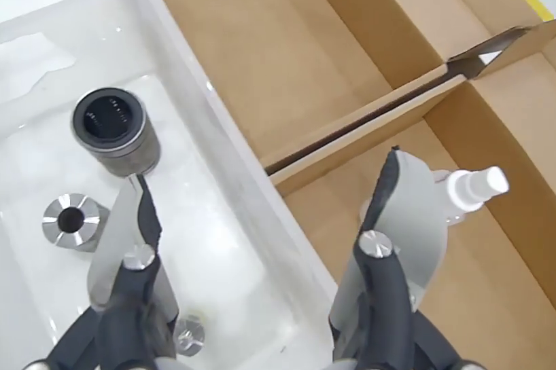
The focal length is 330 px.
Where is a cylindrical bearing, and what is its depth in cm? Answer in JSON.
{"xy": [111, 123], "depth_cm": 25.4}
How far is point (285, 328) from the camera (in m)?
0.267
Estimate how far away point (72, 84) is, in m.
0.286
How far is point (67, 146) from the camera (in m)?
0.287
